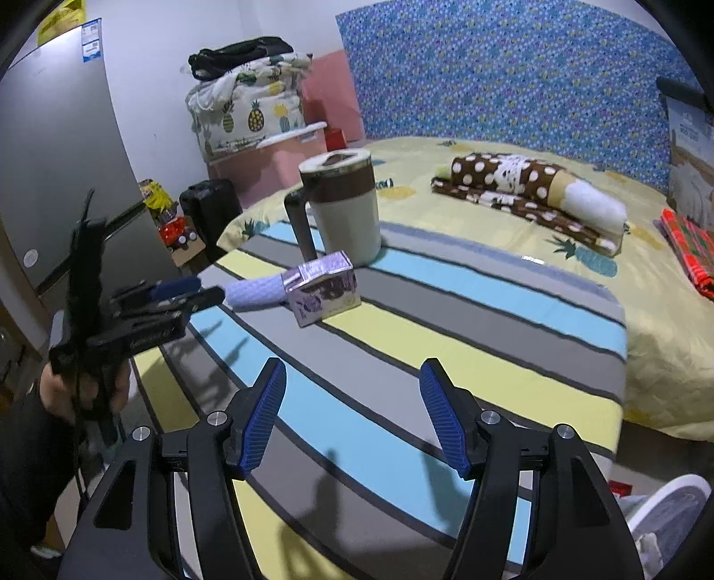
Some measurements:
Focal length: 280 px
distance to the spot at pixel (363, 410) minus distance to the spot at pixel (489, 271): -9.2 centimetres
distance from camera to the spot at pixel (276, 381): 10.6 centimetres
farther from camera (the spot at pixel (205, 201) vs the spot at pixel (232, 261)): The spot at pixel (205, 201)
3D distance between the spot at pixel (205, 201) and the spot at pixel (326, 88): 97.0 centimetres
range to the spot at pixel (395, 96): 110.3 centimetres
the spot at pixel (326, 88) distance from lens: 124.7 centimetres
